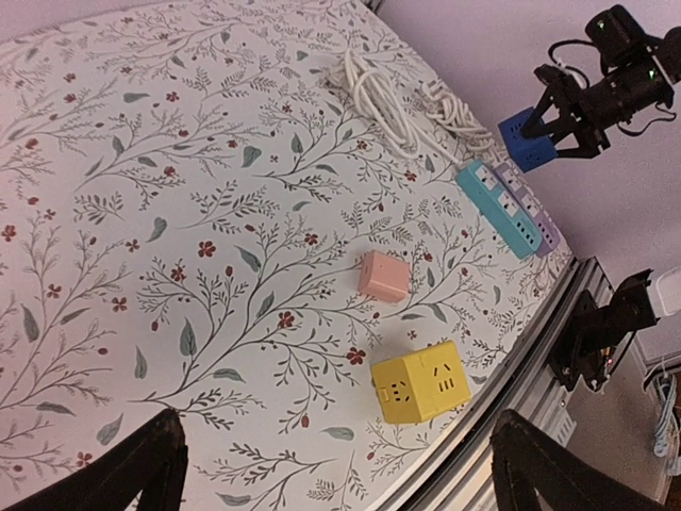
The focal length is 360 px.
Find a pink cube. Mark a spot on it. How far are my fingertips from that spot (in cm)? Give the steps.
Where the fingertips would meet: at (338, 437), depth ≈ 9.3 cm
Pink cube: at (383, 275), depth ≈ 34.6 cm
Ahead = object depth - fingertip depth = 34.6 - 9.3 = 25.3 cm
Right of the fingertips ≈ 4.4 cm
Down from the fingertips ≈ -2.8 cm
Straight-line distance = √(ahead² + right² + down²) = √(25.3² + 4.4² + (-2.8)²) = 25.8 cm
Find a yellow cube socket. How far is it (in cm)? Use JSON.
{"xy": [422, 381], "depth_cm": 27.7}
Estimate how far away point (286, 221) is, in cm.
36.1
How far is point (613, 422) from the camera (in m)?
0.44
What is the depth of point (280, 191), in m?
0.37
